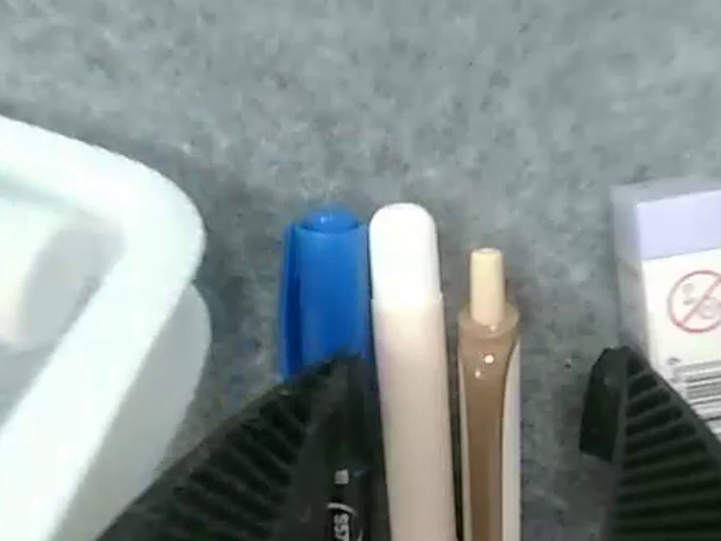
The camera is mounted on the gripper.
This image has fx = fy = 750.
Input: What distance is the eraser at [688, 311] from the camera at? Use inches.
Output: 4.3
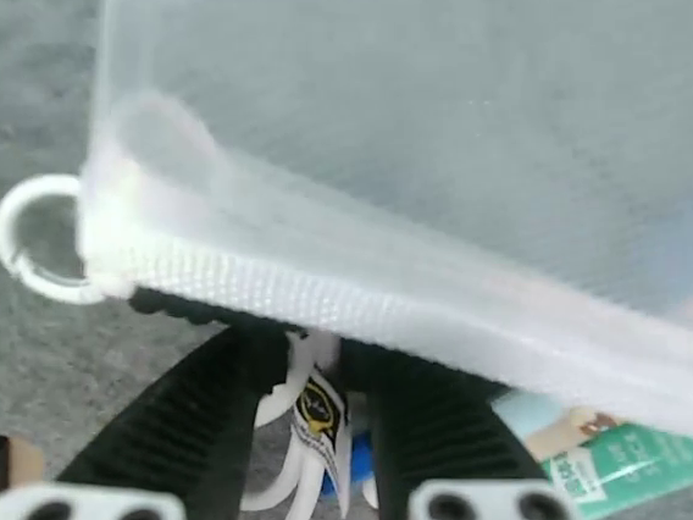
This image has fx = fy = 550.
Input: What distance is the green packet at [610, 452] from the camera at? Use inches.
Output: 5.2
